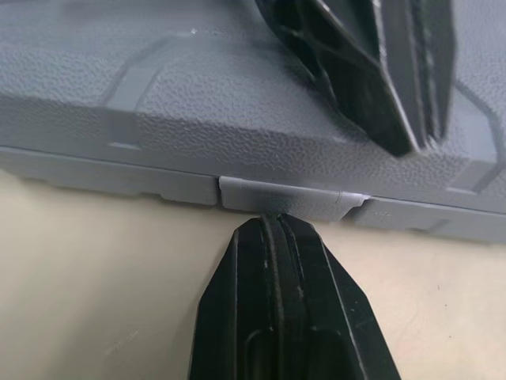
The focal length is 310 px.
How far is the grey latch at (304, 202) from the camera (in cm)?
8.8
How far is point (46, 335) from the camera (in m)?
0.087
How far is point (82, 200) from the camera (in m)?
0.108
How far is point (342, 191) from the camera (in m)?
0.085
